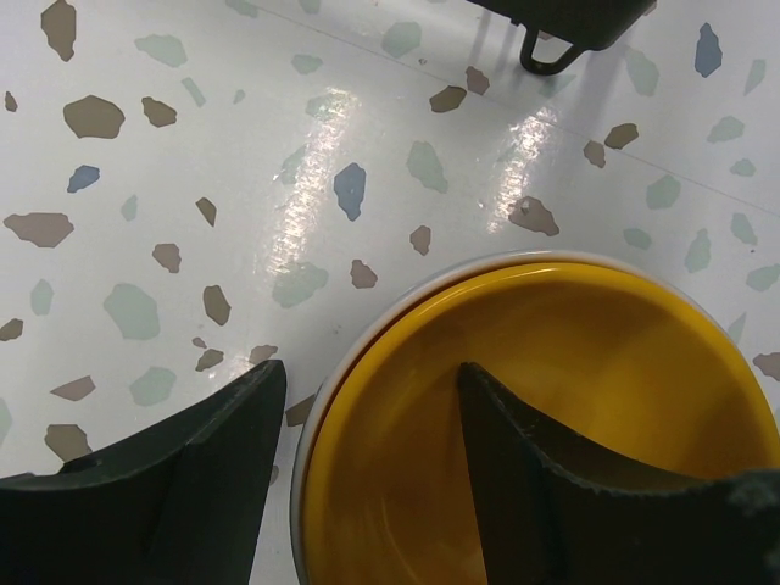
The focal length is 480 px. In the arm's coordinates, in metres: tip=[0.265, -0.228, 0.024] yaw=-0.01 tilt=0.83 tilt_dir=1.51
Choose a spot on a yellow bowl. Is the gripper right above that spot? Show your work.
Yellow bowl: at (586, 402)
Spot straight below the gripper: (371, 374)
Gap right in the image ≈ 0.071 m
Gap up in the image ≈ -0.011 m
Image right, in the arm's axes = (cos(yaw), sin(yaw)) = (cos(-0.01), sin(-0.01)) = (1.000, -0.010)
Image up, in the arm's axes = (-sin(yaw), cos(yaw)) = (0.010, 1.000)
Move = gap right × image right + gap up × image up = 0.071 × (1.000, -0.010) + (-0.011) × (0.010, 1.000) = (0.071, -0.012) m
New position = tip + move = (0.265, -0.228) + (0.071, -0.012) = (0.336, -0.240) m
Distance to move = √(0.071² + (-0.012)²) = 0.072 m
Lined up (within 0.02 m)? 0.072 ≥ 0.02, so no
